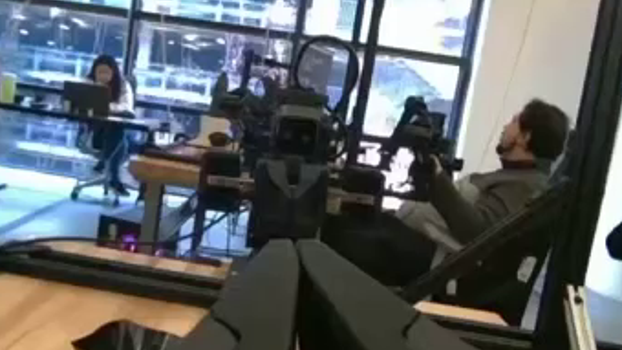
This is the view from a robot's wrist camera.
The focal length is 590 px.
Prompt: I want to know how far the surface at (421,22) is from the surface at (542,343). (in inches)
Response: It's about 148.2 in.

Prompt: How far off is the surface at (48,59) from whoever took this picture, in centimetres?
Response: About 420.8 cm from the camera.

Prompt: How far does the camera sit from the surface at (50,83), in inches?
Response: That's 166.4 in.

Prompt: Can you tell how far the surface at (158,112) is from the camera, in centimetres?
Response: Close to 429.3 cm.

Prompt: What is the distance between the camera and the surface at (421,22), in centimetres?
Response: Its depth is about 428.9 cm.

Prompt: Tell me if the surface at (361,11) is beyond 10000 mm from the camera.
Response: no

